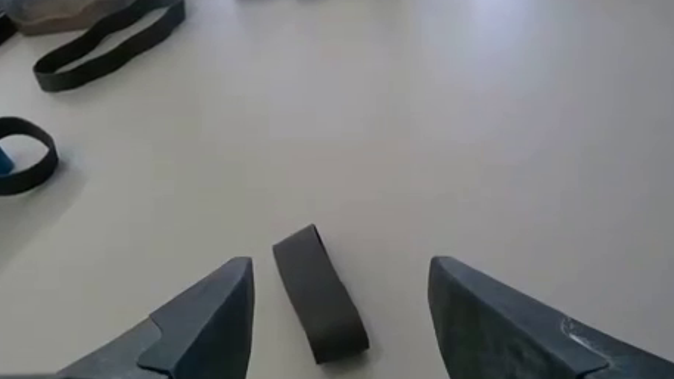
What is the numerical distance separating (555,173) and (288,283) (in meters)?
0.126

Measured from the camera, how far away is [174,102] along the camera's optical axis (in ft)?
1.016

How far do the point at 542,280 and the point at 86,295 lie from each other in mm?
188

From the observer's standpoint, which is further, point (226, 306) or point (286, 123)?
point (286, 123)

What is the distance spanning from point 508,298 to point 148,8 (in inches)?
17.31

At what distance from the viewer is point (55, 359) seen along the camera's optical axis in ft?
0.596

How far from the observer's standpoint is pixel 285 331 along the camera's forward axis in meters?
0.178

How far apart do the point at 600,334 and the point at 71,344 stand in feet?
0.628

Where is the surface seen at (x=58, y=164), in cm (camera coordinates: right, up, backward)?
(-17.2, 1.6, -28.0)

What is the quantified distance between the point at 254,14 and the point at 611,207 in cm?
30.0

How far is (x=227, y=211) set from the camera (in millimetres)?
228

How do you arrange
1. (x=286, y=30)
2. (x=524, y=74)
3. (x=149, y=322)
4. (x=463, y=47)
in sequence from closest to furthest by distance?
(x=149, y=322)
(x=524, y=74)
(x=463, y=47)
(x=286, y=30)

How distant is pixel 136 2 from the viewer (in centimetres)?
41.8

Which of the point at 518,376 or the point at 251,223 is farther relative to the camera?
the point at 251,223

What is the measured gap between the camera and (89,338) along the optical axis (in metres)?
0.187

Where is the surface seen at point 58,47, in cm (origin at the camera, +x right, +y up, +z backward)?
(-23.1, 11.7, -37.7)

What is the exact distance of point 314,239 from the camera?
18.6cm

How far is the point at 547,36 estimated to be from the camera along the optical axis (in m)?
0.295

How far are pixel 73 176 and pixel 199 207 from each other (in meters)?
0.095

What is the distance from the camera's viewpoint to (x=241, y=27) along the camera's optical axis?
37.5cm

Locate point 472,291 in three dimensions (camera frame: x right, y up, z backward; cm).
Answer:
(2.4, -1.8, -8.7)

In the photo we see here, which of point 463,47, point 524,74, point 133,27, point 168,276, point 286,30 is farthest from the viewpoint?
point 133,27

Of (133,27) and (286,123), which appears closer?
(286,123)
